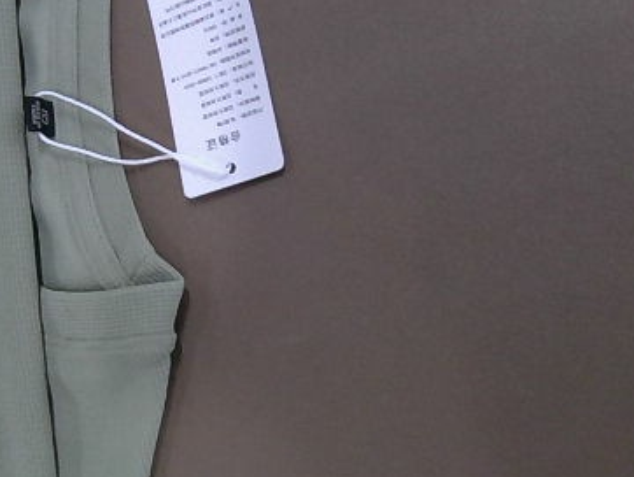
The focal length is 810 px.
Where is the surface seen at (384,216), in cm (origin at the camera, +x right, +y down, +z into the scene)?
(2.2, -0.7, 27.5)

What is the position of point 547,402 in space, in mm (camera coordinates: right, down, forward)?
(70, 50, 254)

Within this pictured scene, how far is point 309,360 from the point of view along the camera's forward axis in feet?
0.911

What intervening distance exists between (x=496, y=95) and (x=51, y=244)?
173 millimetres

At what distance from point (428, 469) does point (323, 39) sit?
0.150 meters

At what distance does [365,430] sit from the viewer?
0.269 m

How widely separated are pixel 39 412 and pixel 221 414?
73 mm

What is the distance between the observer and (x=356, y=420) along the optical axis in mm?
271

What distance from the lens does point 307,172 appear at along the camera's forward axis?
0.936 feet

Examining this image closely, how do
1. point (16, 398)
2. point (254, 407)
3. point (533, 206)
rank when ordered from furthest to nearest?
point (16, 398) → point (254, 407) → point (533, 206)

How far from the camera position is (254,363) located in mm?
284

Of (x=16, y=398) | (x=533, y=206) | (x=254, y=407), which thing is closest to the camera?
(x=533, y=206)

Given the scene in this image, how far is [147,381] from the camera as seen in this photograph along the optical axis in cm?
28.9

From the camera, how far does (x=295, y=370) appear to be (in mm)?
279

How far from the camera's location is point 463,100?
27.2 centimetres

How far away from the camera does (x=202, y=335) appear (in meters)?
0.291

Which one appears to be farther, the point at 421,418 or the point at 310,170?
the point at 310,170

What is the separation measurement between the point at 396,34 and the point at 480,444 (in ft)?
0.453

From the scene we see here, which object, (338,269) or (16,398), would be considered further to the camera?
(16,398)

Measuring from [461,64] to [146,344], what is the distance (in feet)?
0.476

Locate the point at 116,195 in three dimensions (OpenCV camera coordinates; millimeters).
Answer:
(-77, -17, 306)

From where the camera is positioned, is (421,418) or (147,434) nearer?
(421,418)

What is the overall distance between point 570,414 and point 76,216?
190 mm
